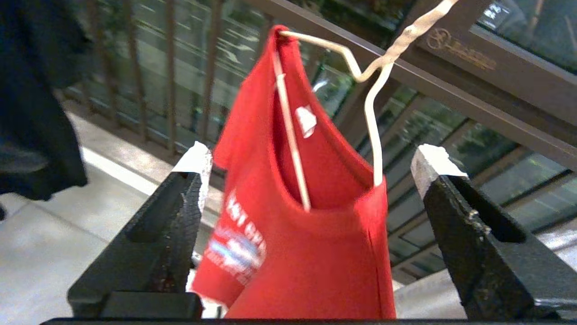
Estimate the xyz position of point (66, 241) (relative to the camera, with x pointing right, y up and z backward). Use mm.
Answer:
(-866, -304, -1113)

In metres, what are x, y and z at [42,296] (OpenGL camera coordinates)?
(-0.870, -0.467, -1.006)

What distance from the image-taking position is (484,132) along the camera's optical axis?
642 millimetres

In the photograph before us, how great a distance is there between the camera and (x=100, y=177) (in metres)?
1.276

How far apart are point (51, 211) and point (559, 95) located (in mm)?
1617

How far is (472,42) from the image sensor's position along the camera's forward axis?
1.782 ft

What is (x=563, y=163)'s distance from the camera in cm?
59.1

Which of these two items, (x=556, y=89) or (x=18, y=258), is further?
(x=18, y=258)

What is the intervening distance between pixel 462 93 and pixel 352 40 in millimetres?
250

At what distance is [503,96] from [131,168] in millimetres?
1190

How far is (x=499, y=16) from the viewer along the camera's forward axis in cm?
51.0

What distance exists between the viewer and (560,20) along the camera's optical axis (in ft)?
1.627

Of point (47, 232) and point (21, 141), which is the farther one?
point (47, 232)

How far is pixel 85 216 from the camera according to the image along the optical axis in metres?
1.173

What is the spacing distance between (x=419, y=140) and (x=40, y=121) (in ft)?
2.824

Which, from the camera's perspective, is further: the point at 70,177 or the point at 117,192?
the point at 117,192

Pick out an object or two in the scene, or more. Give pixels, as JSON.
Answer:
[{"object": "garment", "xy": [316, 252]}]

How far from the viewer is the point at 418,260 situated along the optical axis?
1.076 meters
